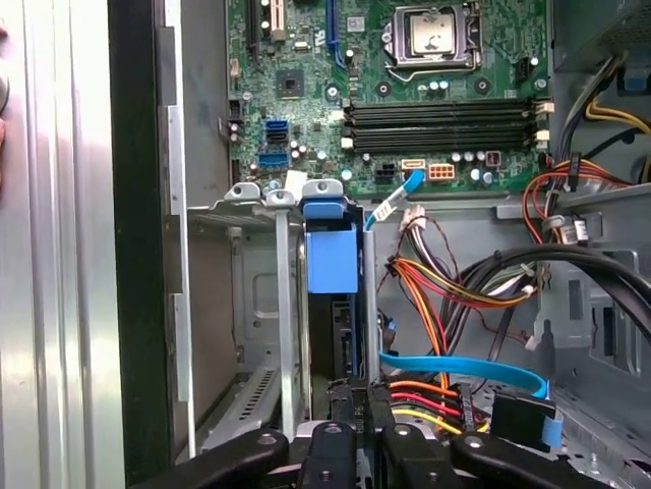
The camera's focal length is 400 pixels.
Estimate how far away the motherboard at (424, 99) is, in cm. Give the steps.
Physical size ≈ 24.2 cm
Endpoints: (229, 99), (548, 99)
Apparent size = 548 − 229 = 319 px
Distance from the camera = focal length × physical size / apparent size = 400 × 24.2 / 319 = 30.3 cm
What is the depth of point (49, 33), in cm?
33.9
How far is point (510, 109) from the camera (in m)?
0.30
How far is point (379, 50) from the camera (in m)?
0.31
